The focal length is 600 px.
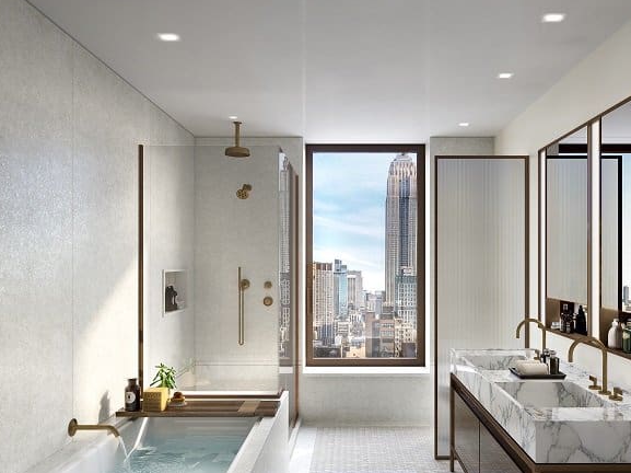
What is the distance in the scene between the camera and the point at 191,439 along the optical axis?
363 cm

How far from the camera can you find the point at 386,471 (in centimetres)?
415

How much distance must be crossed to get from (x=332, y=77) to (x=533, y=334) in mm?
2362

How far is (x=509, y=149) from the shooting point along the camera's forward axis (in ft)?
16.1

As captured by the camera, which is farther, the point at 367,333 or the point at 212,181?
the point at 367,333

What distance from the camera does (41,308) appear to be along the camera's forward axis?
2822mm

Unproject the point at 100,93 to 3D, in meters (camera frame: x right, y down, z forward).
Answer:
(-1.22, -0.81, 3.53)

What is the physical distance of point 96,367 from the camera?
3.42 m

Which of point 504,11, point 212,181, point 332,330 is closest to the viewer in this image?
point 504,11

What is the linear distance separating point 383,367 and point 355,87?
2.83 m

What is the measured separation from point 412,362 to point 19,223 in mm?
3941

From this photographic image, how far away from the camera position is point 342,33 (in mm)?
3048

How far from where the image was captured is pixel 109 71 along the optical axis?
3.66m

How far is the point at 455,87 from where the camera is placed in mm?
3902

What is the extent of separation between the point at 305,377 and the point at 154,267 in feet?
6.42

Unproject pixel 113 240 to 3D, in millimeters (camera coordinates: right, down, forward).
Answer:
(-1207, 26, 3666)

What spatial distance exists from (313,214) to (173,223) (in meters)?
1.83

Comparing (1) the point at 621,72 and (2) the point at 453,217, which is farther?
(2) the point at 453,217

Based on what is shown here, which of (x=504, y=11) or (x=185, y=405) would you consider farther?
(x=185, y=405)

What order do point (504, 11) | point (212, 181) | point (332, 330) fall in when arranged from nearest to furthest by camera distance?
point (504, 11)
point (212, 181)
point (332, 330)

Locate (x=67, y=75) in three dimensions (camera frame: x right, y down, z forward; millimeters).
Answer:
(-1248, -811, 3140)

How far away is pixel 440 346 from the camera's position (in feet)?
14.5

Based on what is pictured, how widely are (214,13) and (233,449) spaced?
2380 mm
